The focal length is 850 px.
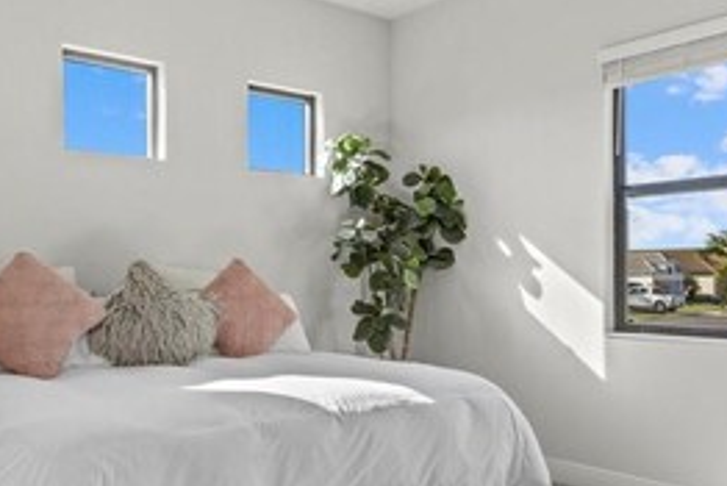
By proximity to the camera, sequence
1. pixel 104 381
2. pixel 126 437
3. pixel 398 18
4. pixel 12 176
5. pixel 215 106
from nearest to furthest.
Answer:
pixel 126 437
pixel 104 381
pixel 12 176
pixel 215 106
pixel 398 18

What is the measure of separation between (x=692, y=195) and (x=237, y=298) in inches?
89.6

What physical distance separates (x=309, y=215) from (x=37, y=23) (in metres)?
1.87

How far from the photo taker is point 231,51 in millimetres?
4954

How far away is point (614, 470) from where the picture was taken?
4.28m

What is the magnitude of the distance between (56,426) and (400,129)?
147 inches

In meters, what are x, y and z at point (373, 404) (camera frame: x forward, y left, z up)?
(2.84, -0.03, -0.55)

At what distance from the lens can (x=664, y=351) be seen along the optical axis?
13.5ft

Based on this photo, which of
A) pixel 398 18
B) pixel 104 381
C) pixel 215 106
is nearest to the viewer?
pixel 104 381

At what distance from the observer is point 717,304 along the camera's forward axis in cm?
403

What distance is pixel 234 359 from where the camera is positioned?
383cm

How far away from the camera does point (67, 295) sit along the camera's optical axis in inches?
141

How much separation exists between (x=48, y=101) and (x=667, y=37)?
9.91ft

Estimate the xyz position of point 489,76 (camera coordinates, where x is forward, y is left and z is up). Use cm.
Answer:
(505, -75, 98)

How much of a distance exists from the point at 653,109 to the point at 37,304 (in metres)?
3.10

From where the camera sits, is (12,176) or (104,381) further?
(12,176)

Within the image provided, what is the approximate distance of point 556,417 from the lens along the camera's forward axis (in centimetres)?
459

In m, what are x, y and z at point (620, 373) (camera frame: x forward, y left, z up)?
(4.29, -1.31, -0.67)

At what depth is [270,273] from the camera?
5040 mm

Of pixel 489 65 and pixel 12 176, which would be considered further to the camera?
pixel 489 65

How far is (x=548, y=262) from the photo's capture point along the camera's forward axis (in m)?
4.68

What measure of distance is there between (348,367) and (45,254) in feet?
5.67
